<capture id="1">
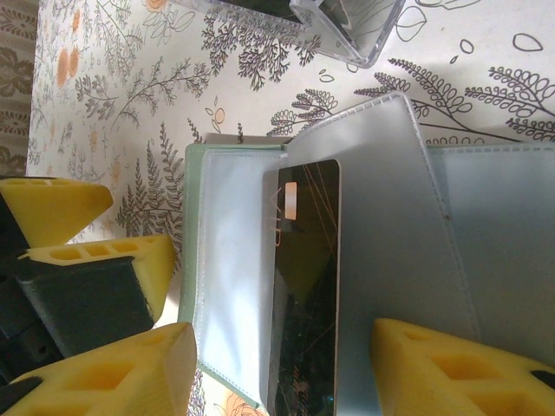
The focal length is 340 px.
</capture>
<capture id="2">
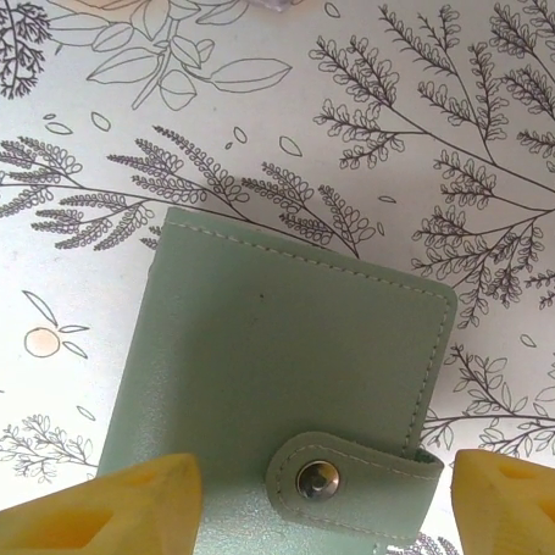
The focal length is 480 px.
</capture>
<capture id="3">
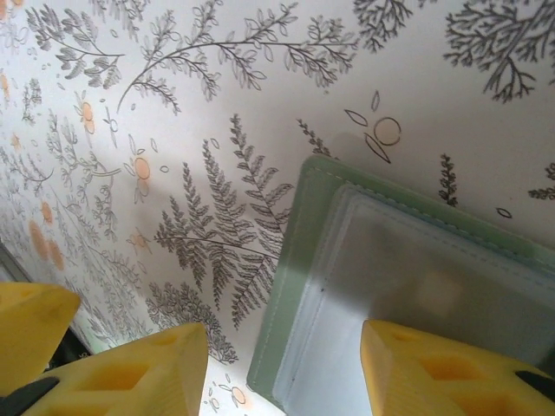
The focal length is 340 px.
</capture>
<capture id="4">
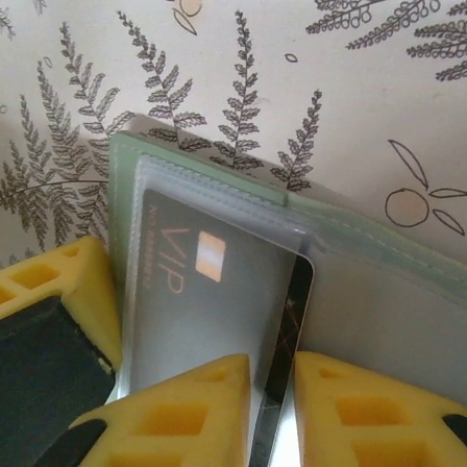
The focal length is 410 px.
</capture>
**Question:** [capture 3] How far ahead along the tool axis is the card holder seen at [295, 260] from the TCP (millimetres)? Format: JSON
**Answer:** {"estimate_mm": 29}

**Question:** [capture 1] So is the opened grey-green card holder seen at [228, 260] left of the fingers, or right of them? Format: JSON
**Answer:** {"estimate": "left"}

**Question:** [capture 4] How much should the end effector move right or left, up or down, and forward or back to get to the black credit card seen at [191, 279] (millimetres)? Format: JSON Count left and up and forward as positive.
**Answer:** {"left_mm": 22, "up_mm": 8, "forward_mm": 26}

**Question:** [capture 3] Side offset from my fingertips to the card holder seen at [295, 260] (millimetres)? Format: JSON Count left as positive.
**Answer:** {"left_mm": -4}

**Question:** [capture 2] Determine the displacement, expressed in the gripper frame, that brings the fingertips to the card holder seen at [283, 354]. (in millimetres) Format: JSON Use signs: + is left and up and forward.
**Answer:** {"left_mm": 9, "up_mm": 20, "forward_mm": 12}

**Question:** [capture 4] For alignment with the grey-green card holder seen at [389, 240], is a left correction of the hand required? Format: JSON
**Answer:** {"estimate": false}

